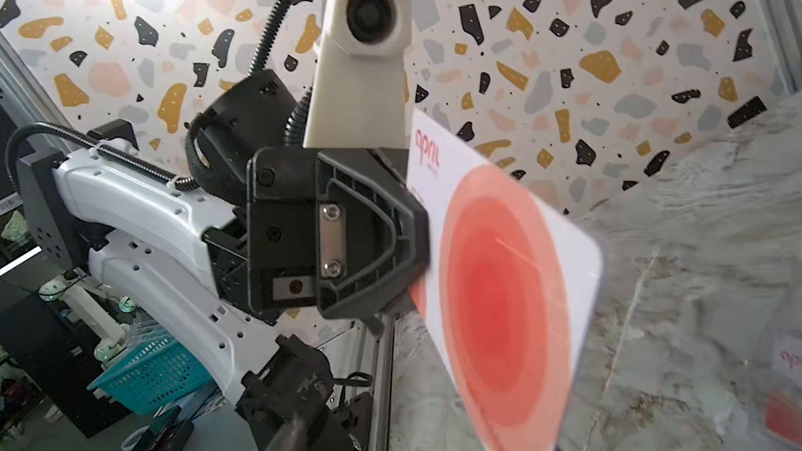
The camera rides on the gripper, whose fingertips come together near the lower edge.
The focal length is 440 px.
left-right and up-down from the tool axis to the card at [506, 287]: 2.0 cm right, 3.2 cm up
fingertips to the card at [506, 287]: 3.9 cm
